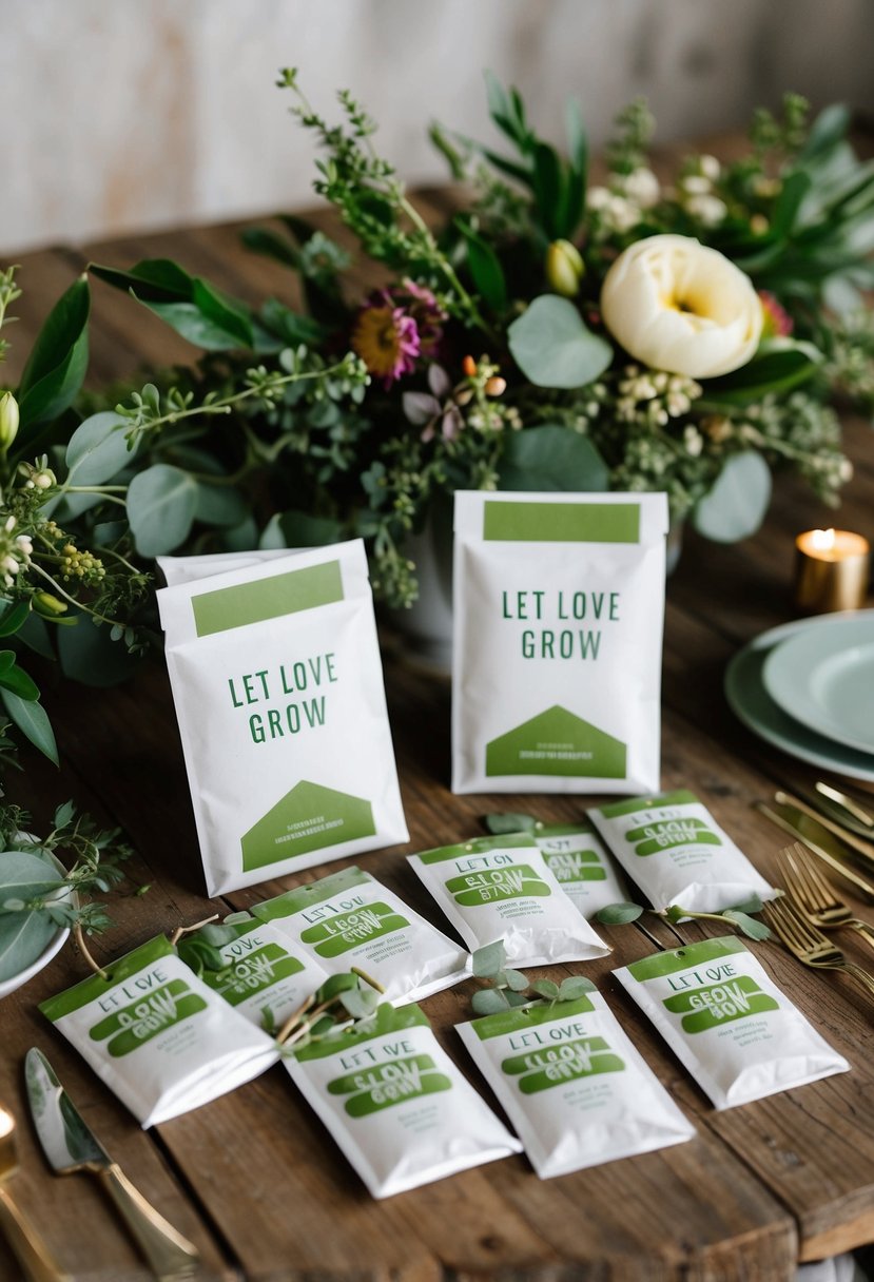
Q1. need width of the large white seed packet at pixel (280, 714)
Answer in metres.
A1. The large white seed packet at pixel (280, 714) is approximately 0.083 metres in width.

Q2. Looking at the white ranunculus flower, how wide is it? Answer in metres.
A2. The span of the white ranunculus flower from edge to edge is 0.074 metres.

Q3. gripper aperture needed for the gold candle holder? Answer in metres.
A3. The width across the gold candle holder works out to 0.042 metres.

